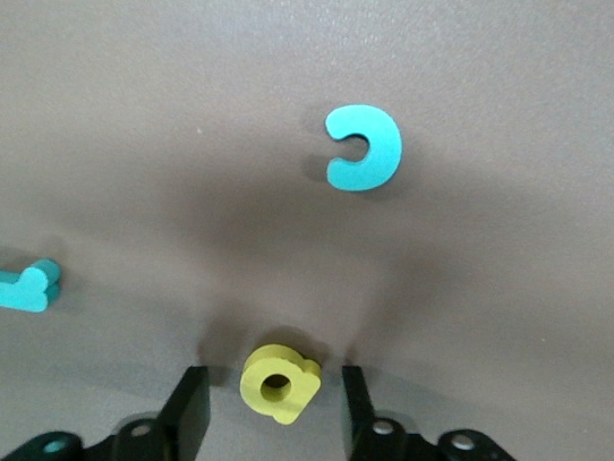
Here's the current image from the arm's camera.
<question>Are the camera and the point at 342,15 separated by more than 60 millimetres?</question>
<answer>Yes.</answer>
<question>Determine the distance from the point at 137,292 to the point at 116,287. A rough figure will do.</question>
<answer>Roughly 7 millimetres.</answer>
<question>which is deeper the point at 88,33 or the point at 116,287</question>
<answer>The point at 116,287.</answer>
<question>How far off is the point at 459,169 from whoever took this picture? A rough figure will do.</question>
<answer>Roughly 134 millimetres.</answer>
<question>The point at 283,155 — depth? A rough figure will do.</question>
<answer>Roughly 133 millimetres.</answer>
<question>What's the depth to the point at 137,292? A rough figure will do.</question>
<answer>Roughly 149 millimetres.</answer>
